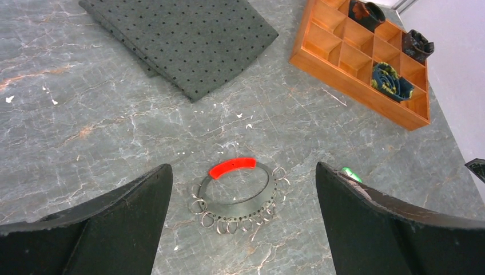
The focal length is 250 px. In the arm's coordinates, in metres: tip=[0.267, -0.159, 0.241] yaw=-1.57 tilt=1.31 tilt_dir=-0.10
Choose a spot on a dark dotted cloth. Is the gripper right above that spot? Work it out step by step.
Dark dotted cloth: pixel (197, 40)
Spot straight below the gripper: (186, 212)
Gap right in the picture: about -0.011 m (as if seen from straight overhead; perspective puts the point's pixel right of the landing spot)
Gap up in the picture: about 0.280 m
Picture right, in the arm's axes = (cos(yaw), sin(yaw)) = (cos(-1.57), sin(-1.57)) = (0.001, -1.000)
Picture up, in the arm's axes = (-sin(yaw), cos(yaw)) = (1.000, 0.001)
Move = gap right * picture right + gap up * picture up = -0.011 * (0.001, -1.000) + 0.280 * (1.000, 0.001) = (0.280, 0.011) m
Target = tip + move = (0.267, -0.159) + (0.280, 0.011) = (0.547, -0.148) m
Distance to move = sqrt(0.280^2 + 0.011^2) = 0.280 m
Lined up (within 0.02 m)? 0.280 >= 0.02, so no
